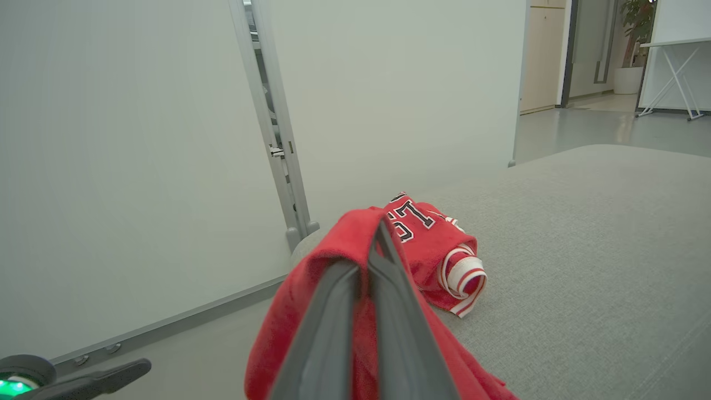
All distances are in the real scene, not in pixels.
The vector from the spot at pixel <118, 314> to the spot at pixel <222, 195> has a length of 41.2 cm.
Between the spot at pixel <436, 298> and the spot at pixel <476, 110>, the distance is 86.8 cm.
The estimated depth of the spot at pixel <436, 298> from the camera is 31.6 cm.
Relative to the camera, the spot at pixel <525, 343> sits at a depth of 27.1 cm.
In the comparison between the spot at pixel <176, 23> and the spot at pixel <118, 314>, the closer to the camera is the spot at pixel <176, 23>.
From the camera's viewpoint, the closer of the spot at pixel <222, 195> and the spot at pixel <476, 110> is the spot at pixel <222, 195>.
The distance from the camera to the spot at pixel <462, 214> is 51.0 cm.
